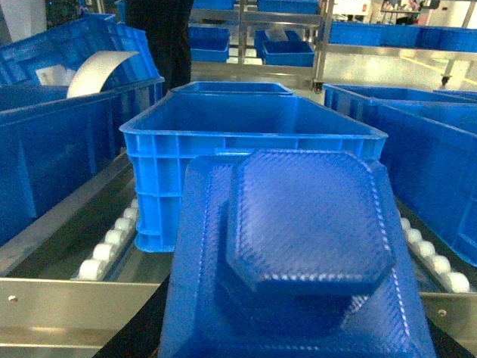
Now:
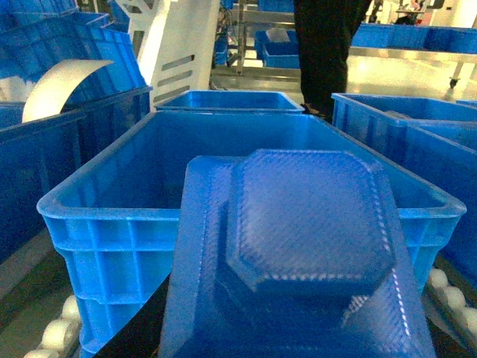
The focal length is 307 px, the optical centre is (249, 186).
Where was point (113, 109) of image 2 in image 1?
[134, 93]
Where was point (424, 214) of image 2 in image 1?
[358, 137]
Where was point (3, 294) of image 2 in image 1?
[75, 211]
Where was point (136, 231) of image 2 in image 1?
[180, 144]
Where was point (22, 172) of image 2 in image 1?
[76, 134]
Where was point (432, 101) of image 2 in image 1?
[411, 90]
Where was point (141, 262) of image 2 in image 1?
[181, 166]
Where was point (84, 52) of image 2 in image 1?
[112, 46]
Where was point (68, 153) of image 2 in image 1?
[104, 124]
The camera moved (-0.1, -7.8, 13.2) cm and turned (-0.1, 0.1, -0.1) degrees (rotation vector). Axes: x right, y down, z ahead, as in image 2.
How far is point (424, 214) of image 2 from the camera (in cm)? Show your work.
Same point in image 1: (358, 137)
Lens distortion: small
Corrected for the turn = (358, 137) rotated by (0.1, -0.1, 0.1) degrees = (358, 137)
Shift in y = 137 - 214 = -77 px
Pixels from centre = 137 - 186 = -49 px
Depth = (focal length × move down - pixels from centre × move ahead) / shift = (307 × (-7.8) - (-49) × 13.2) / (-77) = (-2394.6 - (-646.8)) / (-77) = -1747.8 / (-77) = 22.7 cm
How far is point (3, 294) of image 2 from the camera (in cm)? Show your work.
Same point in image 1: (75, 211)
Lens distortion: small
Corrected for the turn = (75, 211) rotated by (0.1, -0.1, 0.1) degrees = (74, 210)
Shift in y = 210 - 294 = -84 px
Pixels from centre = 210 - 186 = 24 px
Depth = (focal length × move down - pixels from centre × move ahead) / shift = (307 × (-7.8) - 24 × 13.2) / (-84) = (-2394.6 - 316.8) / (-84) = -2711.4 / (-84) = 32.3 cm
